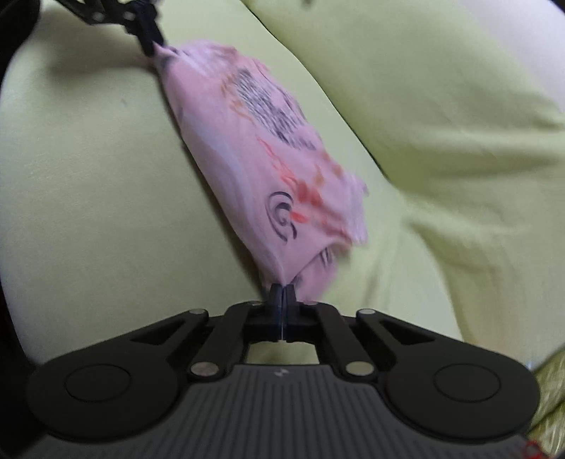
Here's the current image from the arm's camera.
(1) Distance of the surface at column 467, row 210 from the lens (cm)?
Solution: 43.0 centimetres
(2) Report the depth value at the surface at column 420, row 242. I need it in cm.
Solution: 49.1 centimetres
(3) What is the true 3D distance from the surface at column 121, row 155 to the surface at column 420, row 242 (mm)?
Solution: 524 millimetres
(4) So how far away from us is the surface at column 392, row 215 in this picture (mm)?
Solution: 525 millimetres
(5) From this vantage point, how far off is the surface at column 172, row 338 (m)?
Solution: 0.068 metres
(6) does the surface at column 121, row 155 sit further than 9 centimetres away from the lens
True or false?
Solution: True
